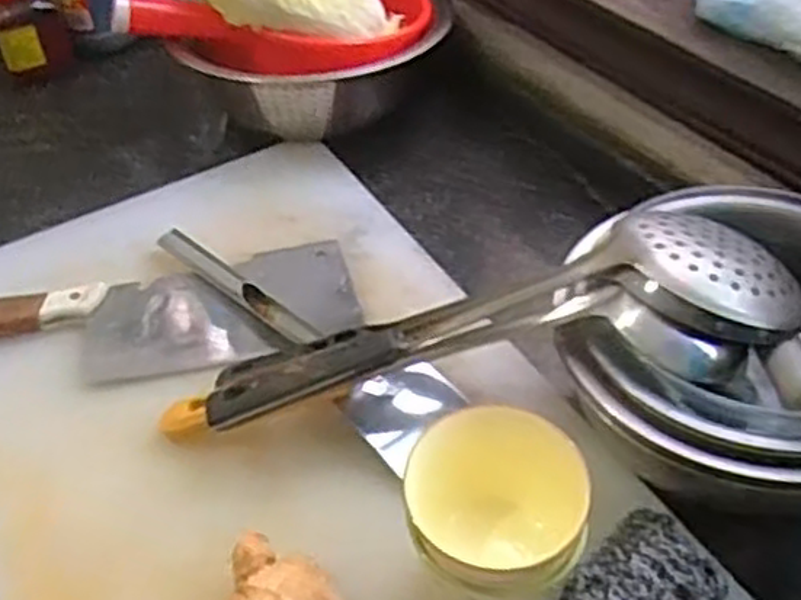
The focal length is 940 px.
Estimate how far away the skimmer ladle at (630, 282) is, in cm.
54.9
